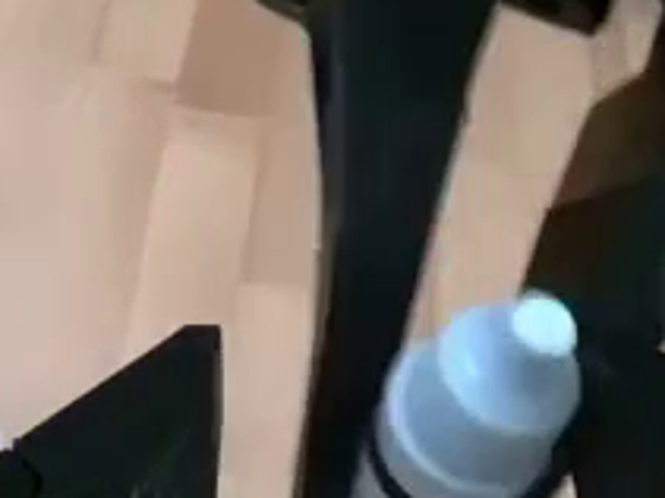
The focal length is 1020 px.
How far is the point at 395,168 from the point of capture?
0.12m

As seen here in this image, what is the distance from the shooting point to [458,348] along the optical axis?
4.03 inches

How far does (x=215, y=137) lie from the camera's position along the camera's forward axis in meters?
0.53

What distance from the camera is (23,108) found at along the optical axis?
512mm

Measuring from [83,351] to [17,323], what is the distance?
1.26 inches

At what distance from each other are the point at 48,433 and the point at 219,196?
0.43m

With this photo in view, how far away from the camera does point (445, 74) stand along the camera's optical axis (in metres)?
0.12

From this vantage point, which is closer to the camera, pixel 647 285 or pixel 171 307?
pixel 647 285

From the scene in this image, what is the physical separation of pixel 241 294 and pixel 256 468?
8.4cm

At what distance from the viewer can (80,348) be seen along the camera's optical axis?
44.5cm

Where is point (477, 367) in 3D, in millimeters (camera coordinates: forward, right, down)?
(100, 14, 11)

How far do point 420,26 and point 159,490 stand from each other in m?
0.06

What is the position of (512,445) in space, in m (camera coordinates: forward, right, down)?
(0.102, 0.018, 0.019)

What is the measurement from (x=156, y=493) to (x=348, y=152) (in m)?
0.05

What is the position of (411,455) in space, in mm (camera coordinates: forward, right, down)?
(108, 8, 21)

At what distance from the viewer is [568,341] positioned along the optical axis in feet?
0.32

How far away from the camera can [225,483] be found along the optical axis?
425 mm

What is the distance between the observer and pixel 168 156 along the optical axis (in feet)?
1.69
